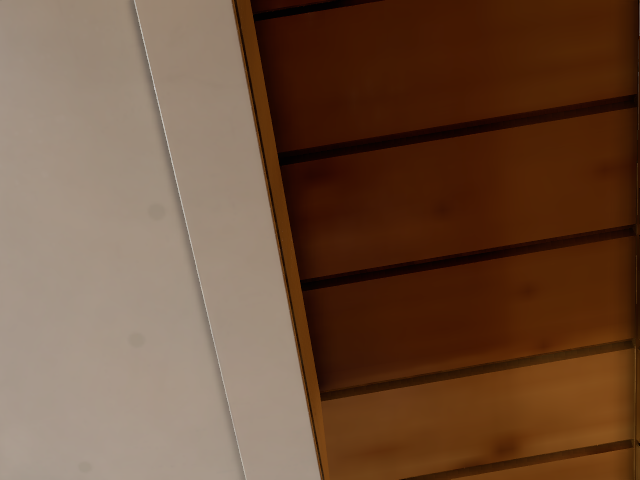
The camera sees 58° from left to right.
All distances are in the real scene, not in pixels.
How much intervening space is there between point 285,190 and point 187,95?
37.1 cm

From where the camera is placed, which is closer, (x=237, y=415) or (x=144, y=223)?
(x=144, y=223)

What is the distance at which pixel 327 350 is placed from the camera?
0.88 m

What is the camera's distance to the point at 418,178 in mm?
812

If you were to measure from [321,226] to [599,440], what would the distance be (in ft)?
1.95

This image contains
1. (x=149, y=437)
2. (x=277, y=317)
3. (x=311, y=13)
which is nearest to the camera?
(x=277, y=317)

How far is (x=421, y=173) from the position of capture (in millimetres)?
810

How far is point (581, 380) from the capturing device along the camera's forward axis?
925 mm

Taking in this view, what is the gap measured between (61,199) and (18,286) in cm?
8.6

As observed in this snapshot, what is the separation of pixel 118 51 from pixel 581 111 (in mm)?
631

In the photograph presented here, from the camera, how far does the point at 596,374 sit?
0.92m

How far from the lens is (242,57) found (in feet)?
1.43

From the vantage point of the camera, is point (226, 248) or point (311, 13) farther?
point (311, 13)

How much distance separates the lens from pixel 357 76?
0.77m

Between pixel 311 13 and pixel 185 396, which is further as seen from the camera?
pixel 311 13

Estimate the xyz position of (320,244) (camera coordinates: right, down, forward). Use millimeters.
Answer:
(1, 6, 831)

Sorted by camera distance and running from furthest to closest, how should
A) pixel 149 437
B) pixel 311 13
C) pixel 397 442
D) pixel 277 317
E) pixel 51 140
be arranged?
pixel 397 442 → pixel 311 13 → pixel 149 437 → pixel 277 317 → pixel 51 140

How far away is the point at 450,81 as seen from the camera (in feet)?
2.54

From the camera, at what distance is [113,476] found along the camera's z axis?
544 millimetres

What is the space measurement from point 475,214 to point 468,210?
0.040 ft

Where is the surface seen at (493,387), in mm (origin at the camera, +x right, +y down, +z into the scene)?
(274, 233, 919)

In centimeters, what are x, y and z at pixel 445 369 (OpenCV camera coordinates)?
(19.5, 20.1, 90.4)

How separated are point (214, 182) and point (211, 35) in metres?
0.11
